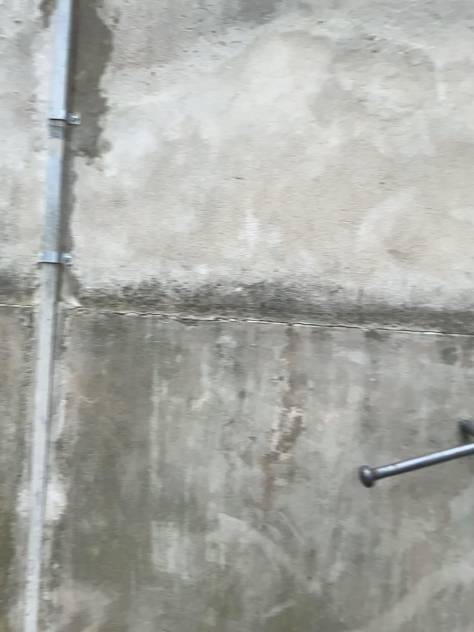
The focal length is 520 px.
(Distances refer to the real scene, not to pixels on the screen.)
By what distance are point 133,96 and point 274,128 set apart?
41 cm

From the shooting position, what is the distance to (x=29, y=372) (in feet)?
4.77

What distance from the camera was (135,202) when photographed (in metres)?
1.48

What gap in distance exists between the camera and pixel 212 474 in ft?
4.81

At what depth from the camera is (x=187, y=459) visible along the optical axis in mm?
1466

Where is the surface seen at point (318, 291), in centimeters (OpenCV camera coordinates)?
(23, -5, 147)

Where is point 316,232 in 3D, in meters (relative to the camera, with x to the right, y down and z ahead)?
(0.23, -0.22, 1.48)

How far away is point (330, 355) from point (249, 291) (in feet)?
0.94

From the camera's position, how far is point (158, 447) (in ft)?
4.81

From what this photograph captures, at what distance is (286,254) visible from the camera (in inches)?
58.1

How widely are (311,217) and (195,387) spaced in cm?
58

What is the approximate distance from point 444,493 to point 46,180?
1413 millimetres

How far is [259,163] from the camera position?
1.48 metres

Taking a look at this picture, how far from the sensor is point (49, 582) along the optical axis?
1.48 meters

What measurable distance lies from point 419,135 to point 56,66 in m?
1.03

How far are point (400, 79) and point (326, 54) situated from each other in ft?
0.71

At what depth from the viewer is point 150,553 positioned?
1476mm

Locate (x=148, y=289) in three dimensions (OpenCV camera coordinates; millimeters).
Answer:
(-247, -57, 1473)
